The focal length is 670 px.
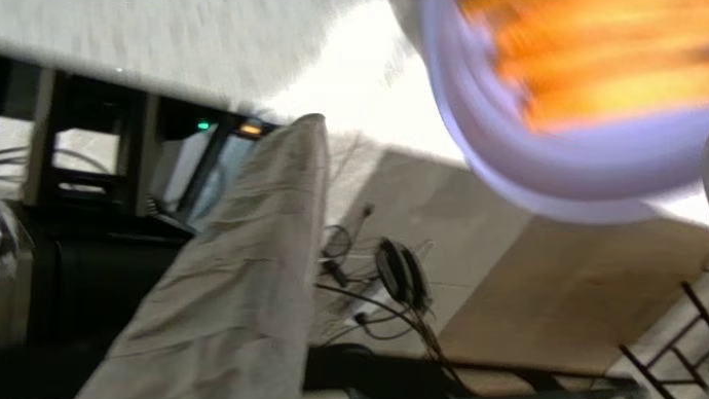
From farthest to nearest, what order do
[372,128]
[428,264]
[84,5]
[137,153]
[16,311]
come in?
1. [428,264]
2. [137,153]
3. [16,311]
4. [372,128]
5. [84,5]

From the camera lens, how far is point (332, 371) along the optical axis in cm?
45.2

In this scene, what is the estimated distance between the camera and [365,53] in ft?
0.665

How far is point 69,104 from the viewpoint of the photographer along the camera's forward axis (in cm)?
84.5

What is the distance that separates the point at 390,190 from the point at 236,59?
1299mm

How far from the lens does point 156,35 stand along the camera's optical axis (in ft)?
0.593

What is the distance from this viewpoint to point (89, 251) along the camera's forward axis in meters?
0.464

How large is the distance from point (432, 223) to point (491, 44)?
1.402 meters

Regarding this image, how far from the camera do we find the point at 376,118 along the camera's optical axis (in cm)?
22.2

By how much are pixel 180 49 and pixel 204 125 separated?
0.776 meters

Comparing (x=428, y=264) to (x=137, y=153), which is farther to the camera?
(x=428, y=264)

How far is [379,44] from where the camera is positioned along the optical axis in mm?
202

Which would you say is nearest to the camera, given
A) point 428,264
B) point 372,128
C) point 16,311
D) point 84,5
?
point 84,5

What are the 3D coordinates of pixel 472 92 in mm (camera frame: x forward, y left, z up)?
(210, -38, 34)

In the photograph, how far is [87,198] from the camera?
2.780 feet

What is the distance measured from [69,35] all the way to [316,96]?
6.8 centimetres

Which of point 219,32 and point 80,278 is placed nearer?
point 219,32

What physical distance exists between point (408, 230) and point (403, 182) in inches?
6.26

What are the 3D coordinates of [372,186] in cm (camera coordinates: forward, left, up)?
(146.7, -4.3, 2.9)

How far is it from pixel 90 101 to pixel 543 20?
0.785 m

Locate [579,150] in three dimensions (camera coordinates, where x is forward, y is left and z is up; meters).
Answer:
(0.235, -0.082, 0.018)

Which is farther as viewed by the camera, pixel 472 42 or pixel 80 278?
pixel 80 278

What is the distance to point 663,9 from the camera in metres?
0.206
